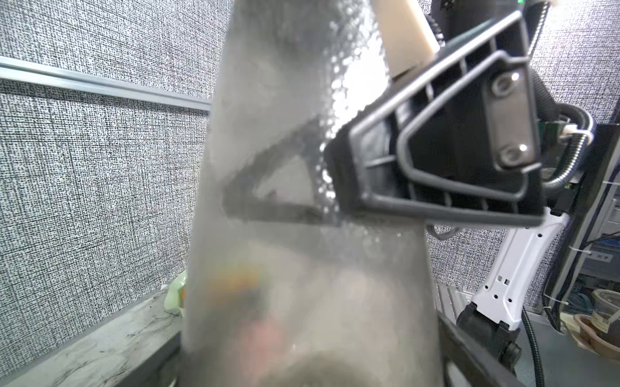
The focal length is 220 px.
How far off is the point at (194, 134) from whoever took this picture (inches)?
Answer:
25.6in from the camera.
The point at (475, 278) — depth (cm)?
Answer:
Looks like 64.3cm.
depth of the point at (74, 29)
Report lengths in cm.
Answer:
39.2cm or so.
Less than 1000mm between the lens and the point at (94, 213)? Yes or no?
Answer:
Yes
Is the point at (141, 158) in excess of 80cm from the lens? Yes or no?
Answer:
No
